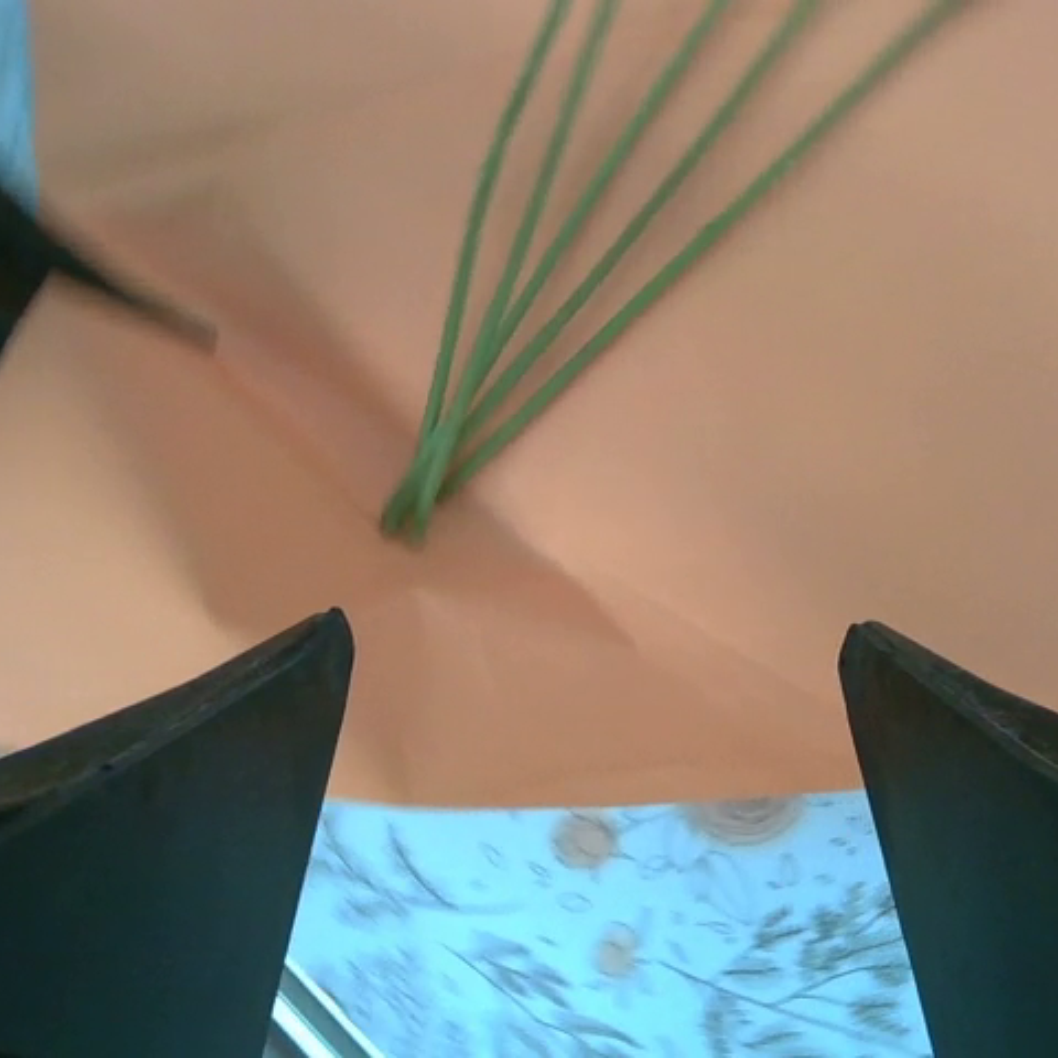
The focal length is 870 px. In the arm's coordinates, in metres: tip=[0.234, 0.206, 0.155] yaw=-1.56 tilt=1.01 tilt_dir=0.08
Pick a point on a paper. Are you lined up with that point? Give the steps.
Paper: at (975, 397)
Going straight down, the gripper lands at: (648, 643)
Error right in the picture ≈ 0.110 m
Error up in the picture ≈ 0.082 m
Picture right, in the arm's axes = (cos(yaw), sin(yaw)) = (cos(-1.56), sin(-1.56)) = (0.011, -1.000)
Picture up, in the arm's axes = (-sin(yaw), cos(yaw)) = (1.000, 0.011)
Move = error right × picture right + error up × picture up = 0.110 × (0.011, -1.000) + 0.082 × (1.000, 0.011) = (0.083, -0.109) m
Goal = tip + move = (0.234, 0.206) + (0.083, -0.109) = (0.317, 0.097) m
Distance to move = √(0.083² + (-0.109)²) = 0.137 m
Lined up (within 0.02 m)? 0.137 ≥ 0.02, so no
